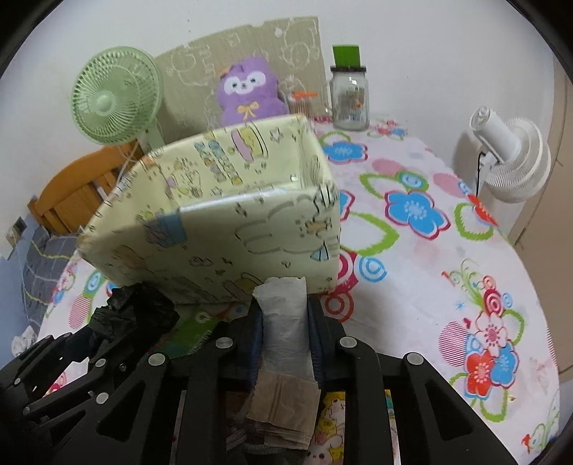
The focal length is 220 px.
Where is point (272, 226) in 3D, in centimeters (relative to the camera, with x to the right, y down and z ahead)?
(-0.6, -0.9, 11.2)

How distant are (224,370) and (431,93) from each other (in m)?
0.719

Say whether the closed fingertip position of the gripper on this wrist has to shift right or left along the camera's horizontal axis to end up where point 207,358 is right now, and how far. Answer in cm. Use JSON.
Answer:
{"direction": "left", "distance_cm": 2.8}

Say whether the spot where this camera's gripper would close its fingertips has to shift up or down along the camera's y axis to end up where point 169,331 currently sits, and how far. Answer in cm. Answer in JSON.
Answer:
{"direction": "down", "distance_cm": 2.6}

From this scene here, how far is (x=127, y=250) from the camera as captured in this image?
0.378ft

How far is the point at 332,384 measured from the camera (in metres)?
0.063

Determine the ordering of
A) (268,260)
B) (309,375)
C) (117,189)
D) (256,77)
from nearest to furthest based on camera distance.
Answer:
(309,375) < (268,260) < (117,189) < (256,77)

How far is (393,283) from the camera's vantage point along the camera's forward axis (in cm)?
16.5

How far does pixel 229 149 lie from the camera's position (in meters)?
0.220

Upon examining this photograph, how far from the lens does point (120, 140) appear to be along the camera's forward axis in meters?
0.314

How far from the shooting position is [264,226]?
111 mm

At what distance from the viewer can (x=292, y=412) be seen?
3.06 inches

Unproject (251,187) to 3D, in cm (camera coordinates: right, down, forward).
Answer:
(-4.0, -6.8, 25.2)

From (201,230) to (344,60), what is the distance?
0.410 meters

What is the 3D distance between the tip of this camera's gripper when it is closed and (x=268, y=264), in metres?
0.028

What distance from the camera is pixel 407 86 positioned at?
40.4cm

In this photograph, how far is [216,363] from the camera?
0.213 feet

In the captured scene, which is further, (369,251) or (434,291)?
(369,251)

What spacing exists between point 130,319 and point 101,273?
0.216 feet

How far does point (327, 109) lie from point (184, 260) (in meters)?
0.506

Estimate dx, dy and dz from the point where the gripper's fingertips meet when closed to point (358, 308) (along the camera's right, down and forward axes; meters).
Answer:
(0.055, 0.012, 0.029)

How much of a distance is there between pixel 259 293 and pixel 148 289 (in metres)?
0.090

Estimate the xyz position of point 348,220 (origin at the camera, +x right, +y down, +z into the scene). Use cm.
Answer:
(6.6, -2.5, 22.1)

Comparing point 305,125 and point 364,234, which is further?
point 364,234

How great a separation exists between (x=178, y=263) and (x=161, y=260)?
0.012 meters

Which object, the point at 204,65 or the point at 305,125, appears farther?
the point at 204,65

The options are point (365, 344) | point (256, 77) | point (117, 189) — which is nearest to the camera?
point (365, 344)
